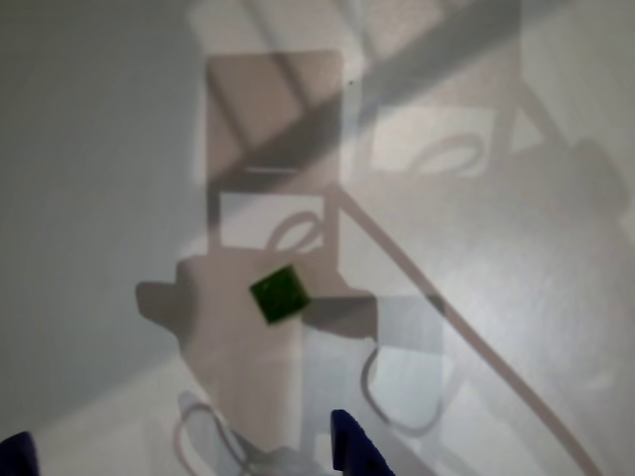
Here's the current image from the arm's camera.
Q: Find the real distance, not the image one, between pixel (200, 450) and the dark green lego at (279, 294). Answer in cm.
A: 8.4cm
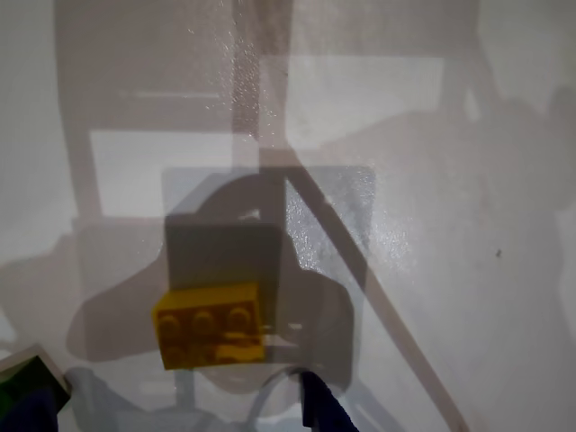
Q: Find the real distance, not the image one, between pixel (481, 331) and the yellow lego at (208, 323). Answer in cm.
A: 8.0cm
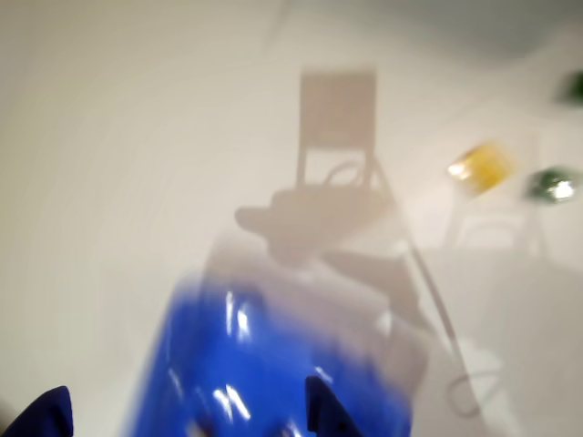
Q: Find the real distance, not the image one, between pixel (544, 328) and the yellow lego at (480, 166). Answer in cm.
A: 10.5cm
